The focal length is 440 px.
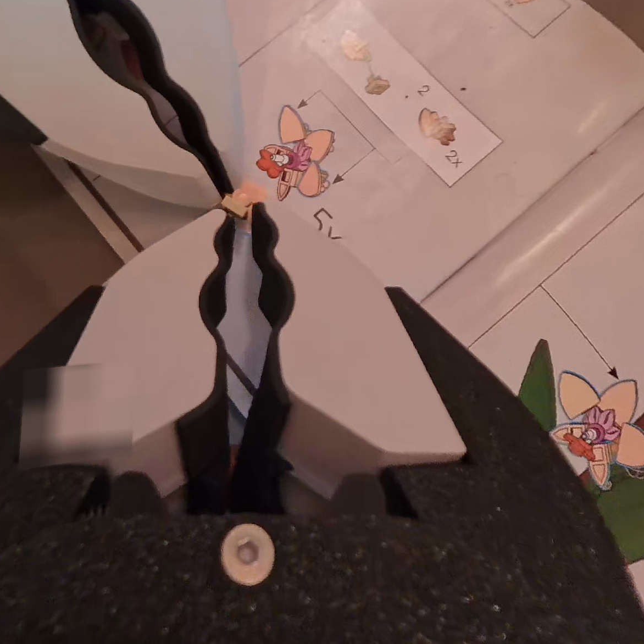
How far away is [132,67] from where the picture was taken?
0.435 feet

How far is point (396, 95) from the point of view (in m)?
0.147

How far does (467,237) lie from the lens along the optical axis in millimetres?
150

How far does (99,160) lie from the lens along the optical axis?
0.324 ft

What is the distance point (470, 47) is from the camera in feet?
0.493

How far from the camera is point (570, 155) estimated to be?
0.154 m

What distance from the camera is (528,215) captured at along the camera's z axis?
0.153m

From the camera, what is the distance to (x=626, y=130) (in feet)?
0.514

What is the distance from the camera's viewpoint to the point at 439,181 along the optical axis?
0.149m
